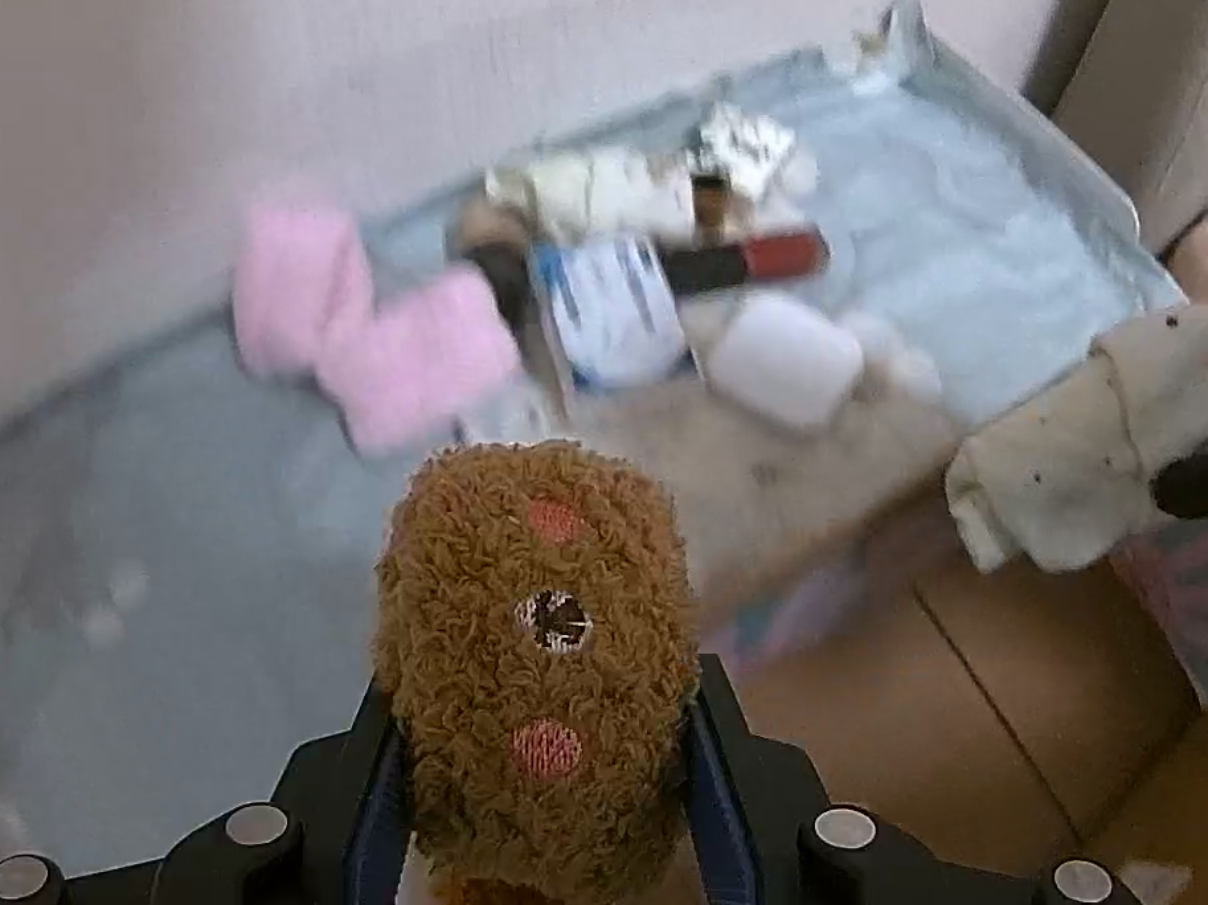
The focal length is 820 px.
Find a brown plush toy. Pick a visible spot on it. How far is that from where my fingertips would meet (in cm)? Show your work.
Where the fingertips would meet: at (544, 730), depth ≈ 13.1 cm
Brown plush toy: at (533, 593), depth ≈ 10.7 cm
Forward = object depth − fingertip depth = 10.7 − 13.1 = -2.4 cm
Right of the fingertips ≈ -0.1 cm
Down from the fingertips ≈ -2.5 cm
Total distance = √(forward² + right² + down²) = √((-2.4)² + (-0.1)² + (-2.5)²) = 3.5 cm
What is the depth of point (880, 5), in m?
0.425
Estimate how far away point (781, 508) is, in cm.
34.3
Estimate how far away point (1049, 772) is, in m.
0.290
